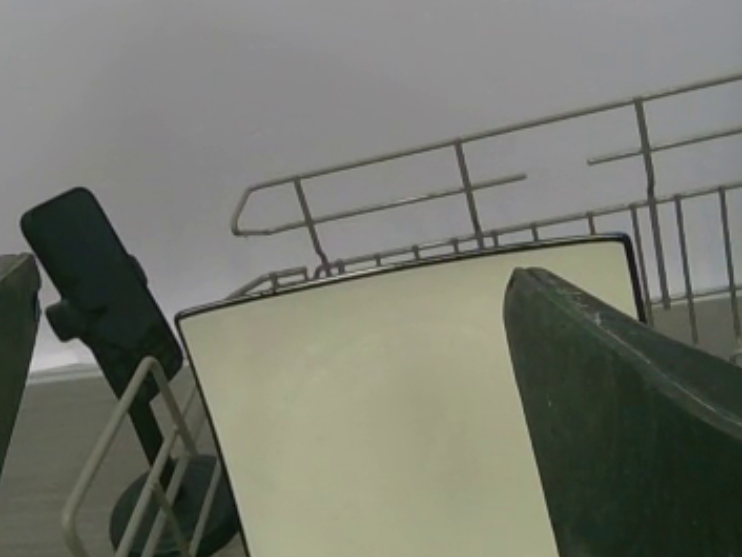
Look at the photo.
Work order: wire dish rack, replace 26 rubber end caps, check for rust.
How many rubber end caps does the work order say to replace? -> The work order says to replace 26 rubber end caps.
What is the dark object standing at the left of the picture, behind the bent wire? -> It looks like a phone held upright on a stand with a round base.
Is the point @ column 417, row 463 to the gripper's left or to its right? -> right
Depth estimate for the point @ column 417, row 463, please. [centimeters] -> 40.1
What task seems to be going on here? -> The gripper seems to be handling a pale, dark-edged panel next to a wire rack.
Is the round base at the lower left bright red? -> No, it's dark, nearly black.
